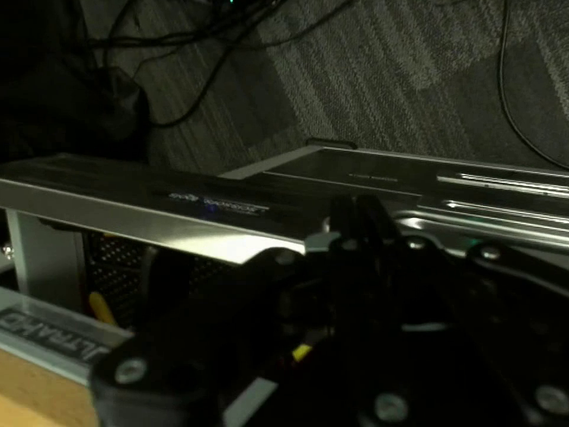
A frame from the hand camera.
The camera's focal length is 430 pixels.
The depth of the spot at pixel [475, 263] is 113 millimetres.
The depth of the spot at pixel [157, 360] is 82 millimetres.
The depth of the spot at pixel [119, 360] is 82 millimetres.
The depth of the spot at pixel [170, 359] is 82 millimetres.
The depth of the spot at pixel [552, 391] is 66 millimetres.
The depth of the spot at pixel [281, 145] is 1039 millimetres.
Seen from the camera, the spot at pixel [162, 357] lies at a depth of 83 millimetres.
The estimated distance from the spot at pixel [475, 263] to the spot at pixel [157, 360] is 82 millimetres.
